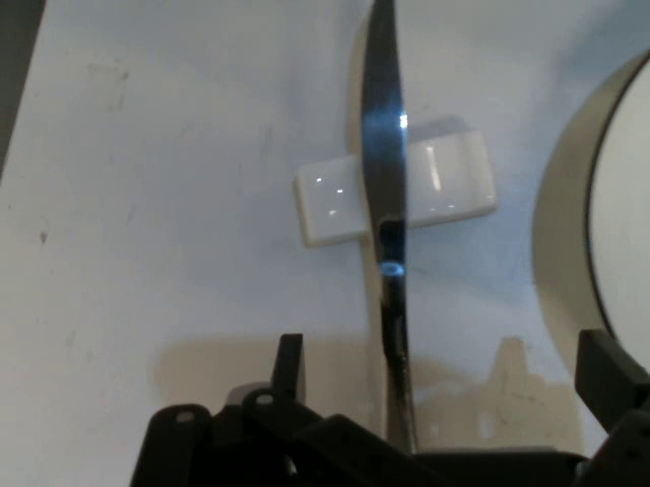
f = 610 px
Query: Camera distance of the knife at (x=385, y=204)?
Result: 9 inches
Query: Give me the depth of the point at (x=484, y=426).
Result: 9 inches
Query: Tell me how far into the scene the point at (x=512, y=171) sits, measured from the camera.
Result: 10 inches
Query: What distance is the point at (x=531, y=275) from the camera at?
Result: 10 inches
Query: depth of the point at (x=200, y=361)
Result: 10 inches
Query: distance from camera to the point at (x=373, y=244)?
Result: 9 inches
Query: How far is the point at (x=200, y=361) located from the point at (x=442, y=298)?
Result: 4 inches
Query: What is the distance between the camera and the point at (x=548, y=434)?
Result: 9 inches
